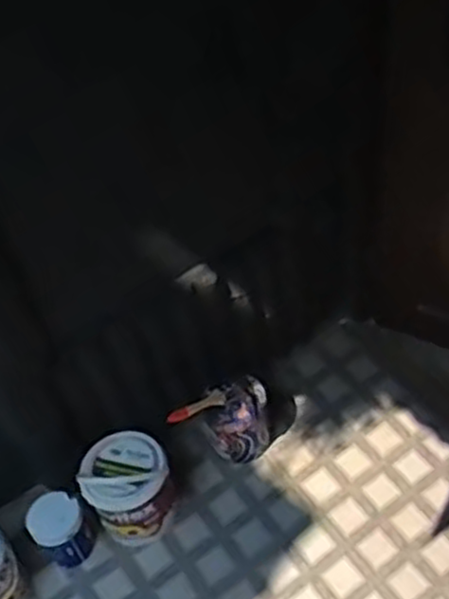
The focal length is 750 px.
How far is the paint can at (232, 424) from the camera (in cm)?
181.0
